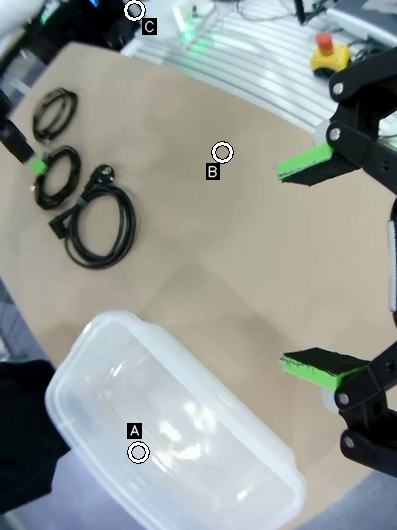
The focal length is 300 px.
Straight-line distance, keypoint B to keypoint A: 48.8cm.
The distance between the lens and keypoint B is 44.8cm.
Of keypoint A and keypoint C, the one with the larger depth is keypoint C.
